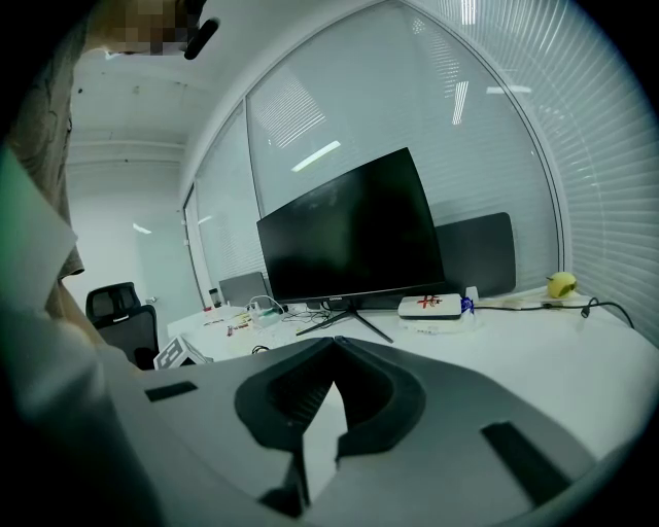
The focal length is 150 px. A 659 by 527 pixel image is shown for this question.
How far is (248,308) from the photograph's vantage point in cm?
103.7

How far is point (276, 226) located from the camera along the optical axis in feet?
1.869

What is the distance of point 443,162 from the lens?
38.7 centimetres

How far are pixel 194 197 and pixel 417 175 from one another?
7.901ft

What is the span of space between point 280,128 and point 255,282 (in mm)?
923

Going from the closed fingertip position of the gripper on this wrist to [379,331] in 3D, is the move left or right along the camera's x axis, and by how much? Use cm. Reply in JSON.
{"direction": "right", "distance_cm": 13.8}

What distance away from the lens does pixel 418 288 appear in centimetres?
36.2

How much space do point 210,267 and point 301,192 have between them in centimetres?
146.3

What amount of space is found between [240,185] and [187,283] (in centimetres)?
195.1

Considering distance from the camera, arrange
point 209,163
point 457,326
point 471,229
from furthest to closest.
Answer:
point 209,163
point 471,229
point 457,326

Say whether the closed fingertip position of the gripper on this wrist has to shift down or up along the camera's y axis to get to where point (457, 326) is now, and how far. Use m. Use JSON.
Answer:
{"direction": "down", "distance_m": 0.099}

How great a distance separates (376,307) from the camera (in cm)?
54.4

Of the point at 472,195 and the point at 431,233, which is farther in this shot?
the point at 472,195

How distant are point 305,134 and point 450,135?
1.990 ft

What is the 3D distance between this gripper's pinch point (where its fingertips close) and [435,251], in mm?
347

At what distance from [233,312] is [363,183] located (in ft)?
3.972

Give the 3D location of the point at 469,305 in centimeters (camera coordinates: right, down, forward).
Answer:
(35.2, 11.1, 31.9)

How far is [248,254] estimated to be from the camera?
0.983 m

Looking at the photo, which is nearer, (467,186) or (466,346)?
(466,346)

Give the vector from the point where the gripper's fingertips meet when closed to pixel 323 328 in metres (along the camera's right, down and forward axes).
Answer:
(-0.024, 0.183, 0.419)

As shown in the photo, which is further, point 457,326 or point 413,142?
point 413,142

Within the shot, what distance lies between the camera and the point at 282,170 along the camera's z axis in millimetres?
717

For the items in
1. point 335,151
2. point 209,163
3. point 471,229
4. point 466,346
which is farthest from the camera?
point 209,163

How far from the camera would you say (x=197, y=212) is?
1496 mm

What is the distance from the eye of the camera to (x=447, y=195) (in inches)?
16.00

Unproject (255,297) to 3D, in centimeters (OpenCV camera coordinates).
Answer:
(-51.1, 23.9, 96.4)

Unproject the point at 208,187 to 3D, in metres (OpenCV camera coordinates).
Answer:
(-1.247, -0.748, 1.237)
